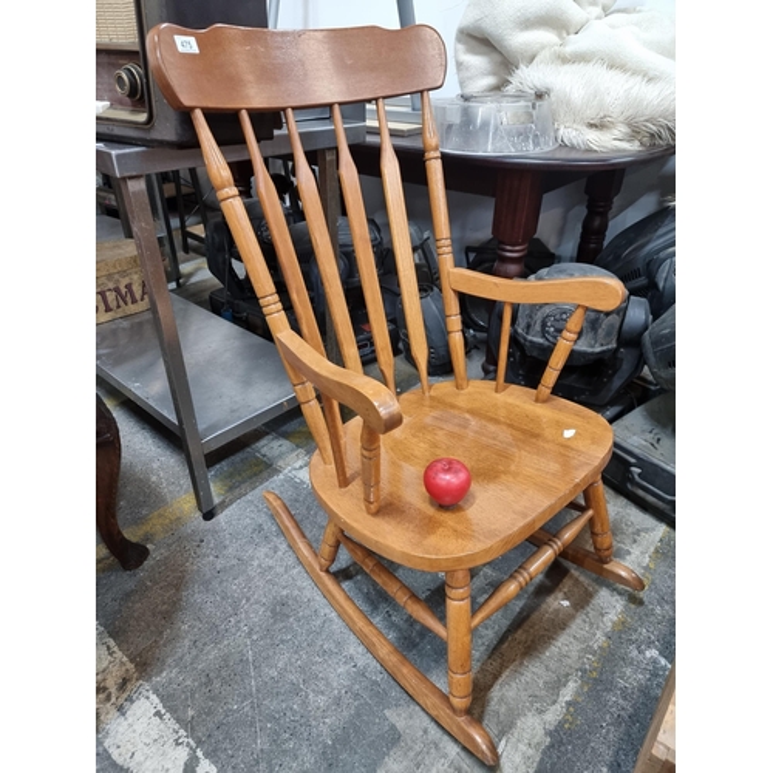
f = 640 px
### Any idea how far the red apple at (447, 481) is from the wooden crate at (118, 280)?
1.38 m

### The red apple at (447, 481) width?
0.07 m

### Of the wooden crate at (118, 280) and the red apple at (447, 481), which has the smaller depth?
the red apple

